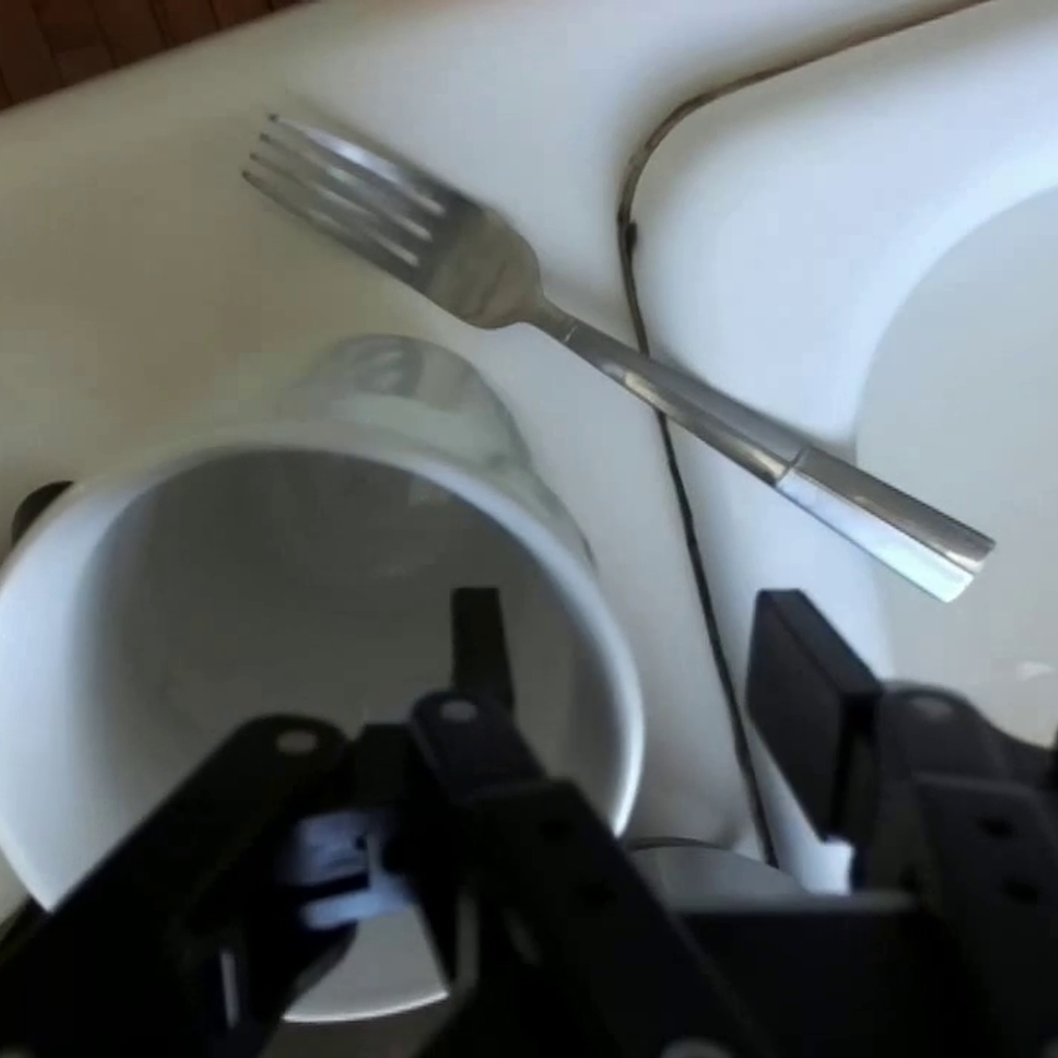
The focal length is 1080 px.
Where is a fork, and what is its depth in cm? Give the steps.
Location: (384, 207)
Edges: (263, 130), (972, 576)
Apparent size = √((972 − 263)² + (576 − 130)²) = 838 px
Real size ≈ 20.3 cm
Distance = focal length × real size / apparent size = 1080 × 20.3 / 838 = 26.2 cm
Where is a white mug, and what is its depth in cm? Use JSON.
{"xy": [227, 585], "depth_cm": 25.6}
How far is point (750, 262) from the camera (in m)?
0.253
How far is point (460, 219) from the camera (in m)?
0.263
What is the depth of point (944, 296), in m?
0.444
